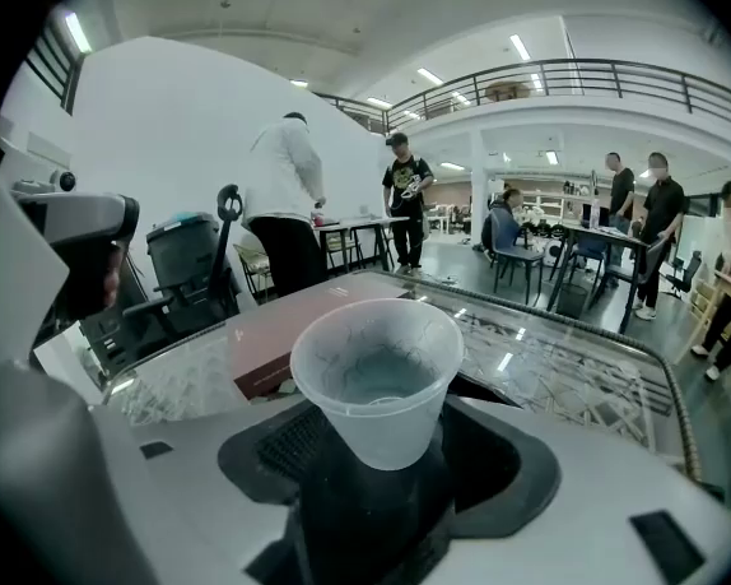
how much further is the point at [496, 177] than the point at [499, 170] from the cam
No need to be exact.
0.4 m
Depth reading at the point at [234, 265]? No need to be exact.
1.8 m
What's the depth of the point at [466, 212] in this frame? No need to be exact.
4.9 m
